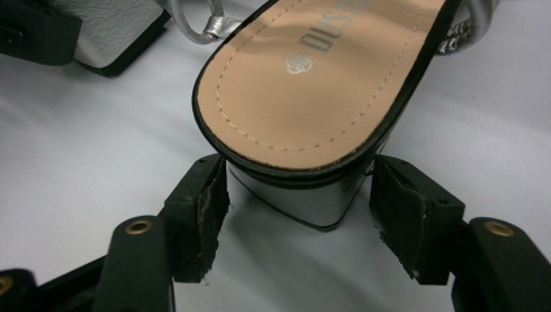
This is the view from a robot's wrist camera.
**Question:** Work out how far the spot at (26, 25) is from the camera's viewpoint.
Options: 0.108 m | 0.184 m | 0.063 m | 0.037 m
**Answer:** 0.108 m

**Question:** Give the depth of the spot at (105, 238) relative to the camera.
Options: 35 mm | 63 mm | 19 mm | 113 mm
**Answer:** 113 mm

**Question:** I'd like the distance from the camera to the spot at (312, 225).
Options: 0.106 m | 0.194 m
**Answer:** 0.106 m

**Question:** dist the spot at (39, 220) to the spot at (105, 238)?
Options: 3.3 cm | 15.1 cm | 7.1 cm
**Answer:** 3.3 cm

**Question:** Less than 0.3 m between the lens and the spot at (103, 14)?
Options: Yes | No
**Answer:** Yes

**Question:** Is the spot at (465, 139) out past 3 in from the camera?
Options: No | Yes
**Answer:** Yes

